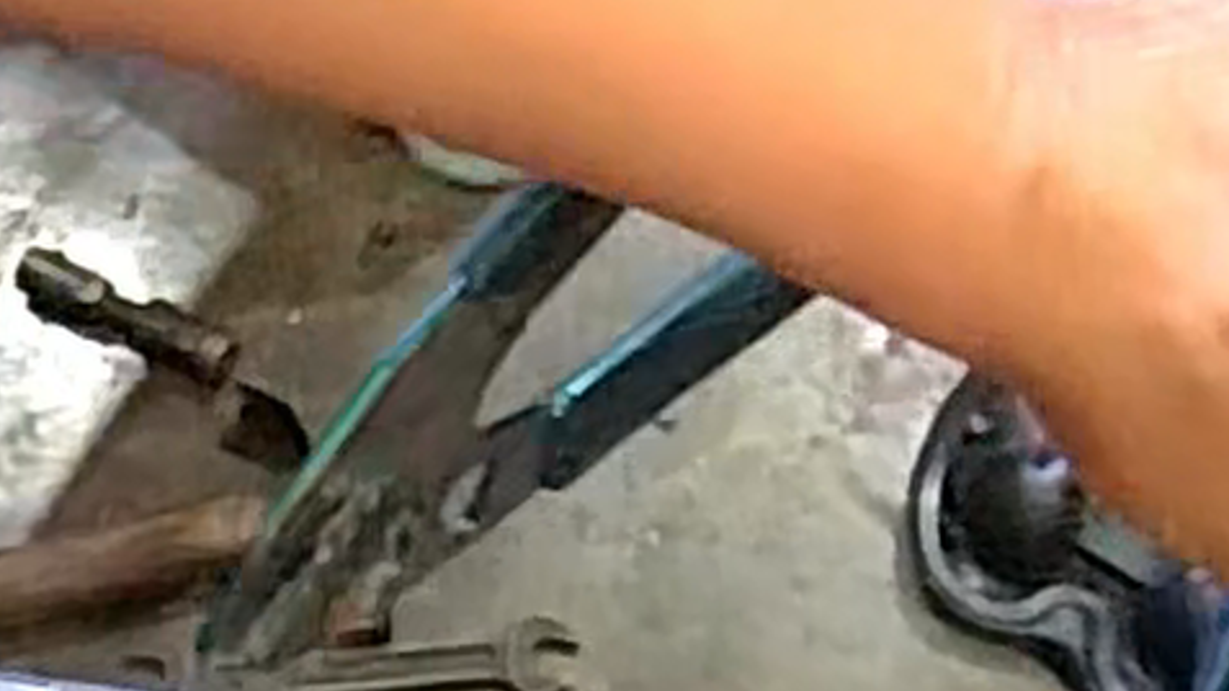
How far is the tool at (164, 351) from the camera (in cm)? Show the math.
Opposite edges: (26, 249), (309, 451)
Real size parallel to the image plane ≈ 13.5 cm
Size in the image = √((309 − 26)² + (451 − 249)²) = 348 px
Focal length ≈ 2010 px
Distance from the camera = focal length × real size / size in the image = 2010 × 13.5 / 348 = 78.0 cm
